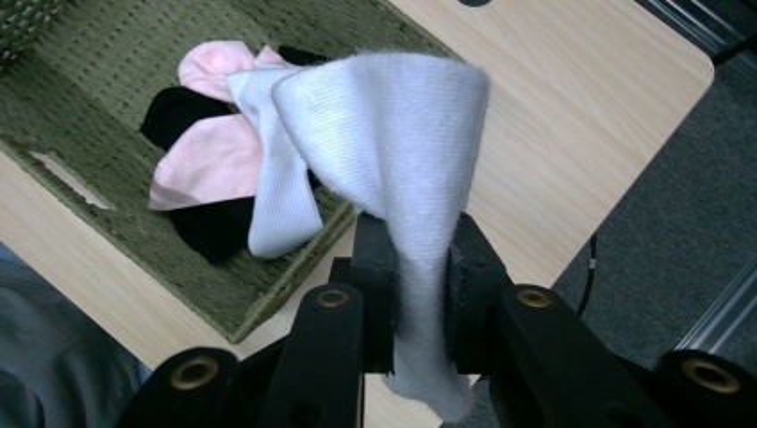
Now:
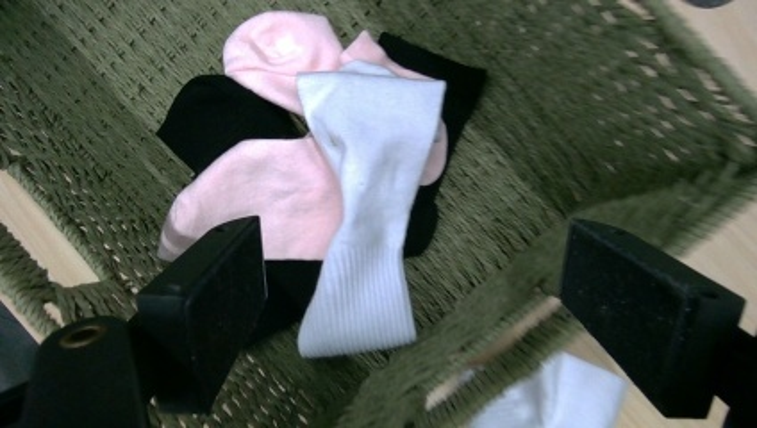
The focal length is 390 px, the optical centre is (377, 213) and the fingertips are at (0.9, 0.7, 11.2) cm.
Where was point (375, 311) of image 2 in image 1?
[294, 212]
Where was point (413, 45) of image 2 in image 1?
[301, 51]
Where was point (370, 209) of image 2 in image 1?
[280, 146]
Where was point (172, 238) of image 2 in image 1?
[158, 191]
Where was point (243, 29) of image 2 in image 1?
[190, 55]
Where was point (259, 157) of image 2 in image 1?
[209, 130]
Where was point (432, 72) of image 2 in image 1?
[312, 63]
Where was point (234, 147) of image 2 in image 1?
[192, 125]
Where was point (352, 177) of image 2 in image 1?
[265, 127]
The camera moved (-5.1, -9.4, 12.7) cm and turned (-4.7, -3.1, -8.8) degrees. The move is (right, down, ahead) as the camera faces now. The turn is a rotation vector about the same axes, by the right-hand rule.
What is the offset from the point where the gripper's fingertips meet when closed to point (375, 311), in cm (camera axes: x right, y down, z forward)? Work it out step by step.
Same point in image 1: (294, 212)
Lens distortion: small
Corrected for the turn = (294, 212) rotated by (4.7, 3.1, 8.8) degrees = (319, 169)
Disparity in y = 169 - 311 = -142 px
Pixels from centre = 169 - 213 = -44 px
Depth = (focal length · move down - pixels from centre · move ahead) / disparity = (390 · (-9.4) - (-44) · 12.7) / (-142) = (-3666 - (-558.8)) / (-142) = -3107.2 / (-142) = 21.9 cm
Right of the camera = (x - centre x) · depth / focal length = (375 - 377) · 21.9 / 390 = -0.1 cm
Down from the camera = (y - centre y) · depth / focal length = (311 - 213) · 21.9 / 390 = 5.5 cm
From the fingertips = (right, down, depth) - fingertips = (-0.1, 5.5, 21.9) - (0.9, 0.7, 11.2) = (-1.0, 4.8, 10.7) cm
If I closed now, would that point be between the fingertips? no
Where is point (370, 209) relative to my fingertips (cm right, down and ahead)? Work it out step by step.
Same point in image 1: (280, 146)
Lens distortion: small
Corrected for the turn = (280, 146) rotated by (4.7, 3.1, 8.8) degrees = (314, 101)
Disparity in y = 101 - 209 = -108 px
Pixels from centre = 101 - 213 = -112 px
Depth = (focal length · move down - pixels from centre · move ahead) / disparity = (390 · (-9.4) - (-112) · 12.7) / (-108) = (-3666 - (-1422.4)) / (-108) = -2243.6 / (-108) = 20.8 cm
Right of the camera = (x - centre x) · depth / focal length = (370 - 377) · 20.8 / 390 = -0.4 cm
Down from the camera = (y - centre y) · depth / focal length = (209 - 213) · 20.8 / 390 = -0.2 cm
From the fingertips = (right, down, depth) - fingertips = (-0.4, -0.2, 20.8) - (0.9, 0.7, 11.2) = (-1.3, -0.9, 9.6) cm
If I closed now, would that point be between the fingertips? no
